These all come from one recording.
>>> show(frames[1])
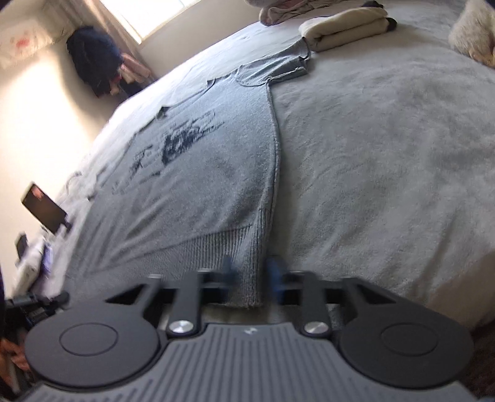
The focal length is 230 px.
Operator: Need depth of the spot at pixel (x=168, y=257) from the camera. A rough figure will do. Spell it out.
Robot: Twenty-one centimetres.
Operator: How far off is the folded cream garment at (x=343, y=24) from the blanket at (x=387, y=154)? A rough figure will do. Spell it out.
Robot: Thirty-three centimetres.
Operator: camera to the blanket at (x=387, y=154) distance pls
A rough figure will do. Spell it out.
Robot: Sixteen centimetres.
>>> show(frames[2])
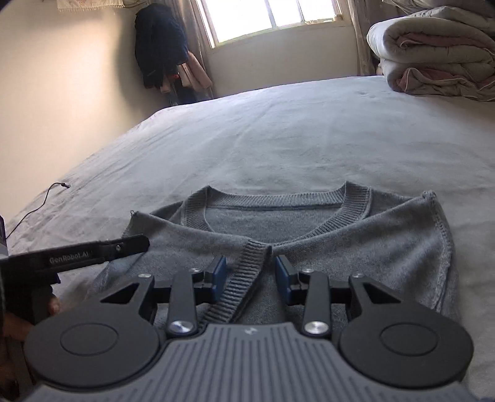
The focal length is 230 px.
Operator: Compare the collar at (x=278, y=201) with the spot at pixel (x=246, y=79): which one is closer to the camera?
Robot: The collar at (x=278, y=201).
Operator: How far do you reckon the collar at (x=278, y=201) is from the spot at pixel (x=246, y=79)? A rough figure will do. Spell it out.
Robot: Two hundred eighteen centimetres.
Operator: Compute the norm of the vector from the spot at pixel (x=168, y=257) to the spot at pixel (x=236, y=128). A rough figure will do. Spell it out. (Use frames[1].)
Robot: Eighteen centimetres.
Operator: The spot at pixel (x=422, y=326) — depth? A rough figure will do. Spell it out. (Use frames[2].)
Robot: Five centimetres.
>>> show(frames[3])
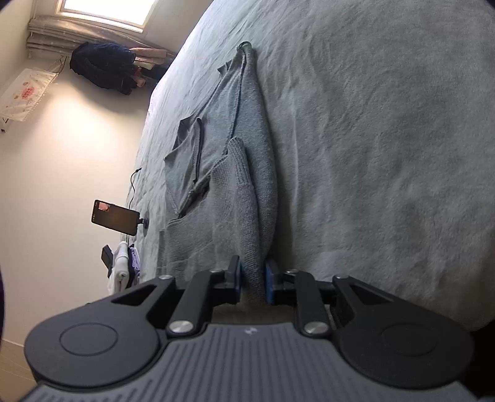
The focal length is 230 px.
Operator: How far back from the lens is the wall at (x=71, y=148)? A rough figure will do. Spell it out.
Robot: One hundred sixty-three centimetres.
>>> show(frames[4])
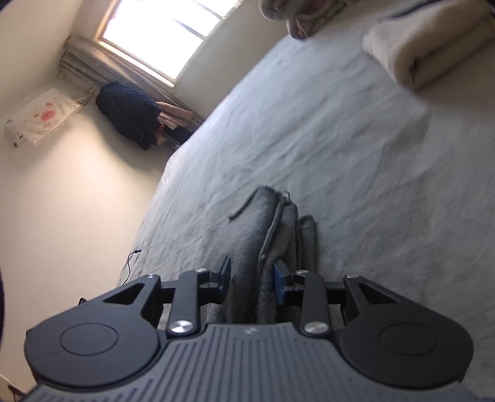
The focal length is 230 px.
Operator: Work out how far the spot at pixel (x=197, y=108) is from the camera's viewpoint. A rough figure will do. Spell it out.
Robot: Two hundred forty-two centimetres.
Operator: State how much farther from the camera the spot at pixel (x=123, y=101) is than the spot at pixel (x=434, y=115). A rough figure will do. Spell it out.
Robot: One hundred eighty-five centimetres.
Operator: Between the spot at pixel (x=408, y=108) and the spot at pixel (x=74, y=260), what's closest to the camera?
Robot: The spot at pixel (x=408, y=108).
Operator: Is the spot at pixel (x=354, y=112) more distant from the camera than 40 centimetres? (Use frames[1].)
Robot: No.
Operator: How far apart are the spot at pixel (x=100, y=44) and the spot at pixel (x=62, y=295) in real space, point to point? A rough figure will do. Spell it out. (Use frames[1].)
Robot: Two hundred sixty-three centimetres.
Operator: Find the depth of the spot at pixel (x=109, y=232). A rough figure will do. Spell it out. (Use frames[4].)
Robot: One hundred seventy-two centimetres.
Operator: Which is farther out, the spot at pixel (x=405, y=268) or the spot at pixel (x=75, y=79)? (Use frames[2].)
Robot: The spot at pixel (x=75, y=79).
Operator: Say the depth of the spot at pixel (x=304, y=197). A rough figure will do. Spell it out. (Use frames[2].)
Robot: Twenty-three centimetres.
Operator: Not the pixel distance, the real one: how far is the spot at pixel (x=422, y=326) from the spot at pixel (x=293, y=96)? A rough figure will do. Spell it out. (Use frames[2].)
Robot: Seventy-eight centimetres.
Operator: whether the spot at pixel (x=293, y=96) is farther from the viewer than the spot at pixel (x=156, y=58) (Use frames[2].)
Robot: No.
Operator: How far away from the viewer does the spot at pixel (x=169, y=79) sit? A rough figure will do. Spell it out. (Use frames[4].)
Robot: Two hundred twenty-five centimetres.
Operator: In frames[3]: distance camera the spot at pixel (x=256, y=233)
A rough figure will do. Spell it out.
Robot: Sixteen centimetres.
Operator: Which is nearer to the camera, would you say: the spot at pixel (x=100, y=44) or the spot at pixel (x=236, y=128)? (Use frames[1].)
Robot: The spot at pixel (x=236, y=128).
